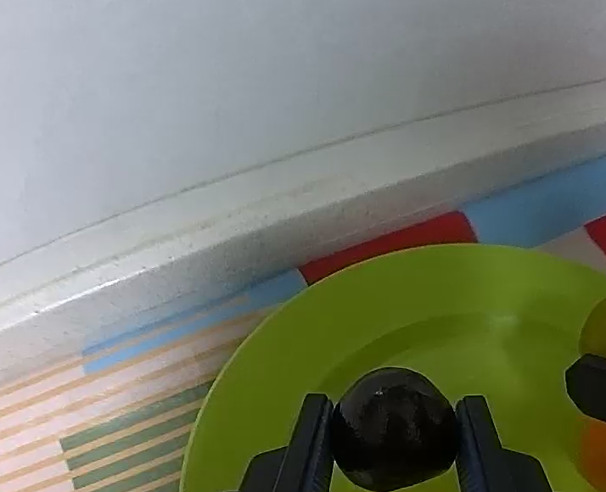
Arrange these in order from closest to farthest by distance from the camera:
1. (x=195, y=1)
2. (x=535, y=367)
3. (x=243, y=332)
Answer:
1. (x=195, y=1)
2. (x=535, y=367)
3. (x=243, y=332)

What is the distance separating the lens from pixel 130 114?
0.179 meters

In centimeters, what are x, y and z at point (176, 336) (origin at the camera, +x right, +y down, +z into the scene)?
(-5.4, 3.7, 21.6)

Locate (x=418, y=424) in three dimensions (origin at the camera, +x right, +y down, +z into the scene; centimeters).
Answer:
(2.3, 3.6, 9.9)

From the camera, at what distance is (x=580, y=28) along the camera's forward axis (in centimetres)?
22.9

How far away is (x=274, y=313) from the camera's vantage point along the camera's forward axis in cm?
20.9

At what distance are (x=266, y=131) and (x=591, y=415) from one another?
15.7 centimetres

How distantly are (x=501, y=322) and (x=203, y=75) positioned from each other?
6.08 inches

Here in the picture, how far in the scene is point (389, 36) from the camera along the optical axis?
198mm

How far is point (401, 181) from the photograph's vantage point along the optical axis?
0.233 meters

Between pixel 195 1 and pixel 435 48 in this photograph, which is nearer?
pixel 195 1

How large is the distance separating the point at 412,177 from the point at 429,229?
0.028 m

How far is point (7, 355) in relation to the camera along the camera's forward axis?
0.650ft

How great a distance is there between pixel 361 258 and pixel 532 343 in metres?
0.085

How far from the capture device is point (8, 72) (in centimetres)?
14.8

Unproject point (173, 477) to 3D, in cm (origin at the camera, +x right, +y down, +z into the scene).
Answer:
(-5.2, 8.6, 18.1)

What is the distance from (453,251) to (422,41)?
0.094m

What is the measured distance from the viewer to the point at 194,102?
0.611 ft

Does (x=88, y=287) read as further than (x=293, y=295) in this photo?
No

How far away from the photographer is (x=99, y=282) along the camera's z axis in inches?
8.02

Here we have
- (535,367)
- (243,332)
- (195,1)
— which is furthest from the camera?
(243,332)

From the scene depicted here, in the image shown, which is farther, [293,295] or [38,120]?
[293,295]

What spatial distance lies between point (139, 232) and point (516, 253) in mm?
164
